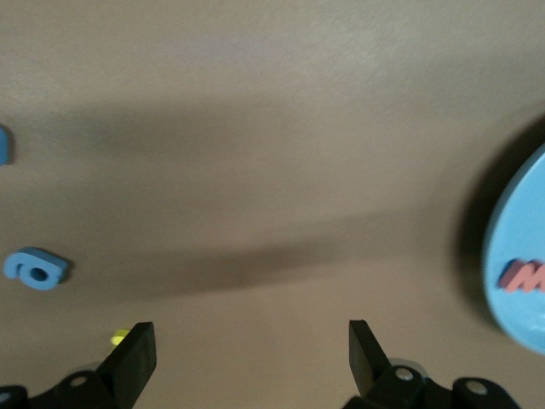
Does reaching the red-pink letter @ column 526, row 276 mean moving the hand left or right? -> right
